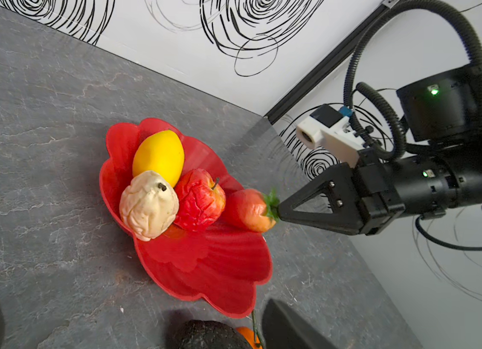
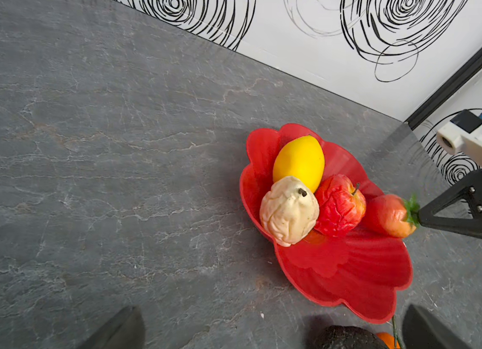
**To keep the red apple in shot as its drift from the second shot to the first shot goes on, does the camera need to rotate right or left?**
left

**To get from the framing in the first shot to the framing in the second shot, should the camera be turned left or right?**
left

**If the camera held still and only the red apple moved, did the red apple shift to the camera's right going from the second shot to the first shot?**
no

